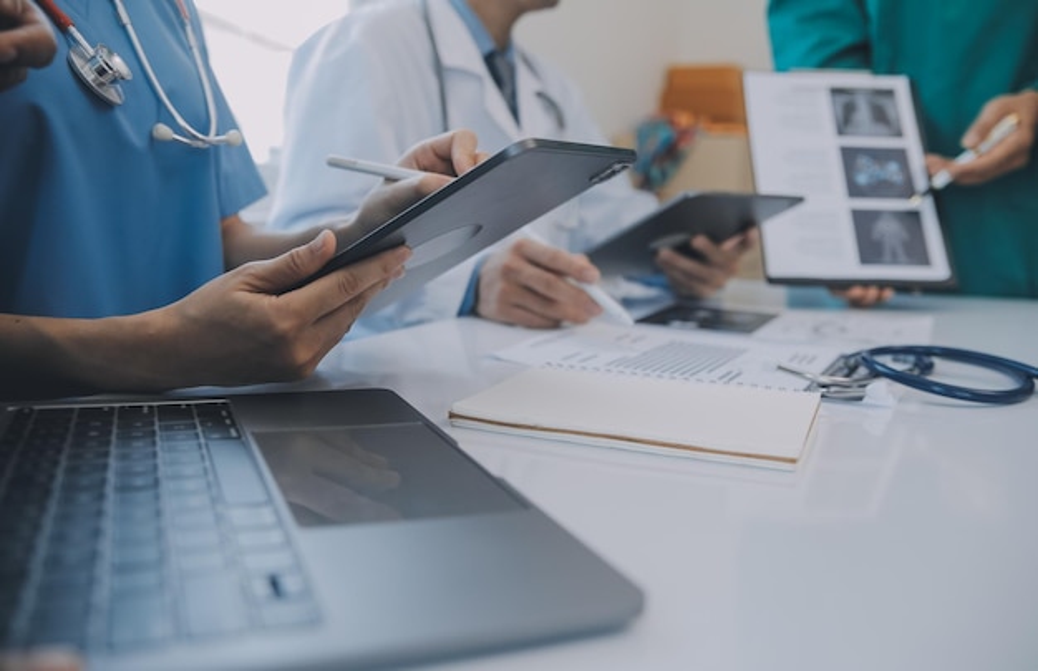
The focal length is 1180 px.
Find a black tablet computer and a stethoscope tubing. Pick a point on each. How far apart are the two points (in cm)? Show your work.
Black tablet computer: pixel (480, 207), depth ≈ 64.7 cm
Stethoscope tubing: pixel (954, 355), depth ≈ 79.8 cm
Offset across the image ≈ 32.7 cm
Depth offset = 79.8 - 64.7 = 15.1 cm
Distance = √(offset across the image² + depth offset²) = √(32.7² + 15.1²) = 36.0 cm
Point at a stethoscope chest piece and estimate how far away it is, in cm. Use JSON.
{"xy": [100, 72], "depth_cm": 69.7}
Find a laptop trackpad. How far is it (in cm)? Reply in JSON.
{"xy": [378, 474], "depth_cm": 52.6}
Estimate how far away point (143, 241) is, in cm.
78.9
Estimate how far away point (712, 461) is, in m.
0.594
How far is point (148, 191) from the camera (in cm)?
77.8
